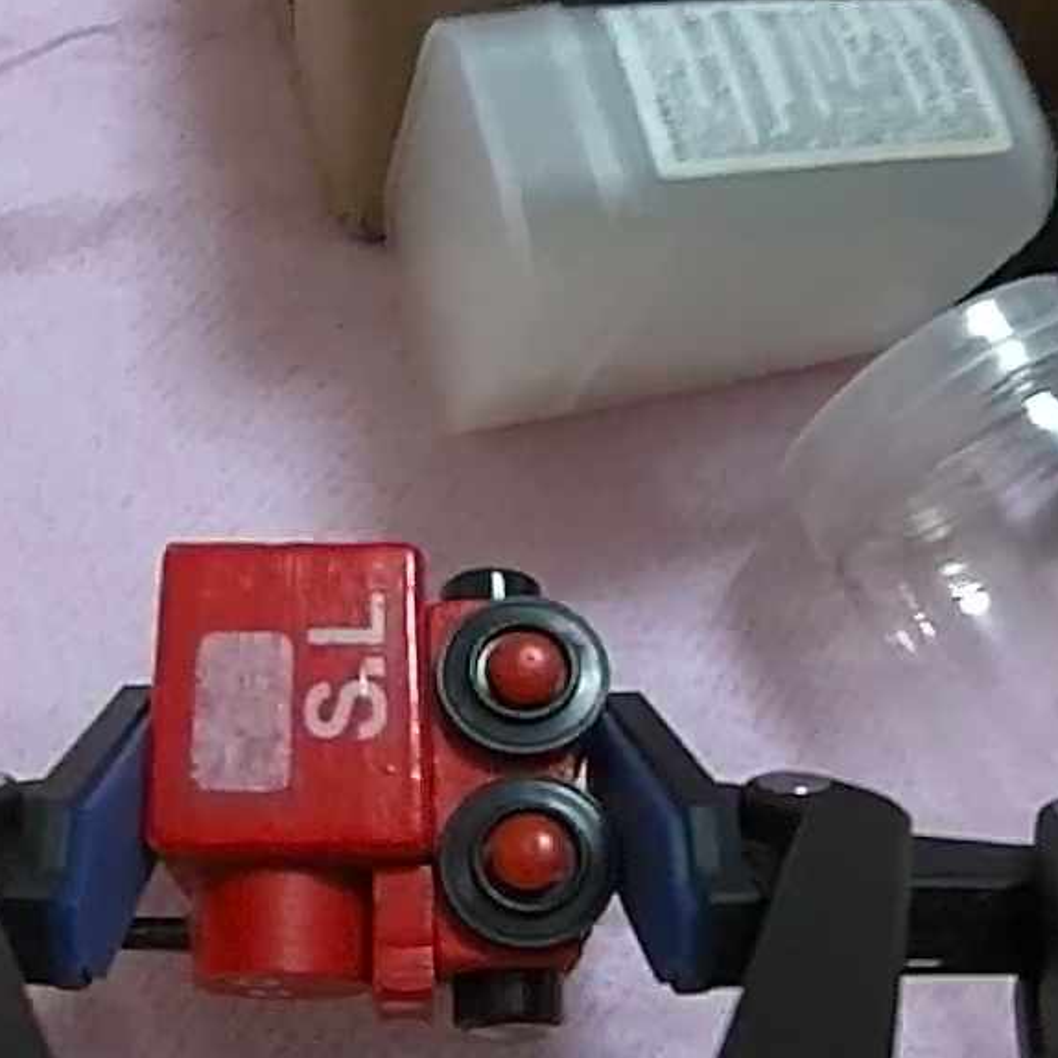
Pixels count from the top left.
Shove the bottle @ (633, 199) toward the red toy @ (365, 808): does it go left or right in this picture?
Left.
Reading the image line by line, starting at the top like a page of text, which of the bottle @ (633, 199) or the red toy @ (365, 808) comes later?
The red toy.
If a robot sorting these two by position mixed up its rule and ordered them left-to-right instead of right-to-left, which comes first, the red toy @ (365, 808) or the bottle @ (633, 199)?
The red toy.
